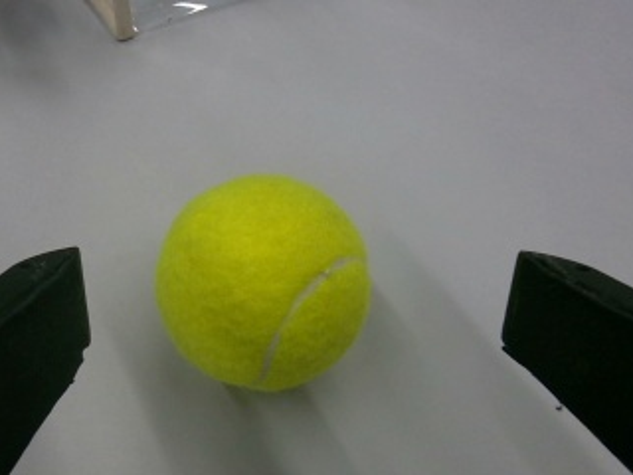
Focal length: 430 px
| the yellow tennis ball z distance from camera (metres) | 0.105 |
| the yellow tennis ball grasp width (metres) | 0.060 |
